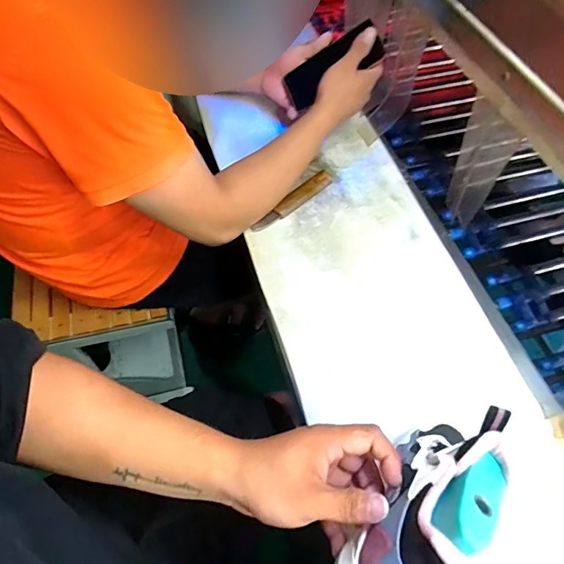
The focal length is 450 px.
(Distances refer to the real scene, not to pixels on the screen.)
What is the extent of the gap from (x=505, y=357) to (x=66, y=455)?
507mm

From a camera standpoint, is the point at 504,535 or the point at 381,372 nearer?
the point at 504,535

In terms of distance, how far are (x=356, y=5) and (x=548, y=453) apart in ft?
2.62

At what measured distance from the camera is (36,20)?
16.46 inches

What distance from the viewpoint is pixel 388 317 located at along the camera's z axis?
0.61 metres

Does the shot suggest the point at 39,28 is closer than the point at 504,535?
Yes

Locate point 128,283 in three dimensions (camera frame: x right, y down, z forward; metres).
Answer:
(-0.268, 0.003, 0.783)

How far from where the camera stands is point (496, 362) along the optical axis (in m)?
0.57

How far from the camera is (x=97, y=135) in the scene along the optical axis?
0.49 metres

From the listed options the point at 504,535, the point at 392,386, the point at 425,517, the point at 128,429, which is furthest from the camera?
the point at 392,386

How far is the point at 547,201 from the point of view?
0.79m

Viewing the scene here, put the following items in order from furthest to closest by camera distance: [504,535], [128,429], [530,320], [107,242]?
[107,242]
[530,320]
[504,535]
[128,429]

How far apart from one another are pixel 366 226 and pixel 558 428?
35.7 centimetres

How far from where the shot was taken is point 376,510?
1.133 ft

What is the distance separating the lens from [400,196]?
71.5cm

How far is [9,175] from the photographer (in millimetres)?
554

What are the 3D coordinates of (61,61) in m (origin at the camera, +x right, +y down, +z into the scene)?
(-0.218, -0.217, 0.443)

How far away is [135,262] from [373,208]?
1.324 ft

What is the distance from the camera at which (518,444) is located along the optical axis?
0.51 metres

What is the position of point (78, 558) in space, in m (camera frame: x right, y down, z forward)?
(-0.139, 0.189, 0.306)

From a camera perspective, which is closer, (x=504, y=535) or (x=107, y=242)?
(x=504, y=535)

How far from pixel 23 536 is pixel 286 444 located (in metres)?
0.19

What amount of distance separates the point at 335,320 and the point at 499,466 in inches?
11.41
